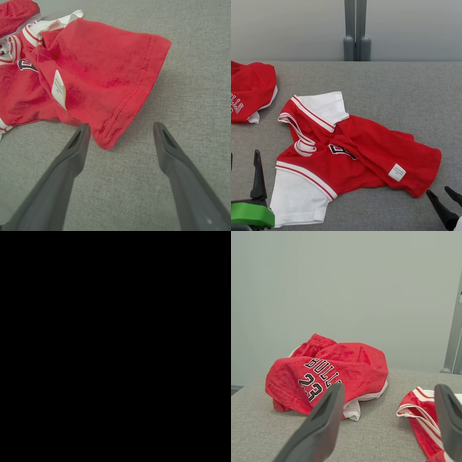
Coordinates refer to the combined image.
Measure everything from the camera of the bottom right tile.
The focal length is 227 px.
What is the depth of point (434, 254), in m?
0.66
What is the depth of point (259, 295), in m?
0.77
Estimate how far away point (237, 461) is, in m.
0.27
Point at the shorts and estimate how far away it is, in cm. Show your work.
Location: (331, 368)
Opposite edges: (270, 368), (387, 384)
Size in the image = sqrt((387 - 270)^2 + (384 - 368)^2) = 118 px
Real size: about 17.5 cm
Depth = focal length * real size / size in the image = 227 * 17.5 / 118 = 33.7 cm
